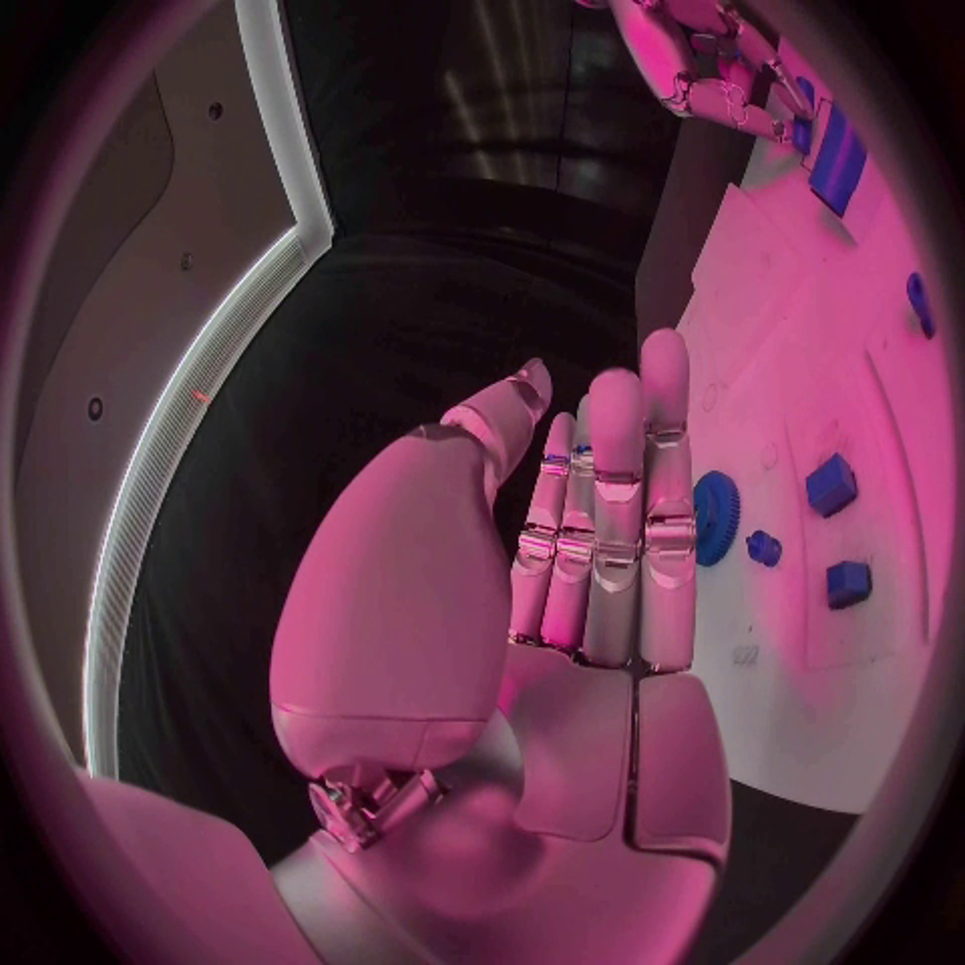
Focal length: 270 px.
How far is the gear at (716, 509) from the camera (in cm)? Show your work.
Real span ≈ 5.6 cm
Opposite edges: (716, 471), (716, 563)
Span in pixels = 563 - 471 = 92 px
Depth = focal length · real span / span in pixels = 270 · 5.6 / 92 = 16.4 cm
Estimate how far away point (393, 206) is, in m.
1.059
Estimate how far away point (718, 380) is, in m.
0.190
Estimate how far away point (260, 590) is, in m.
0.628
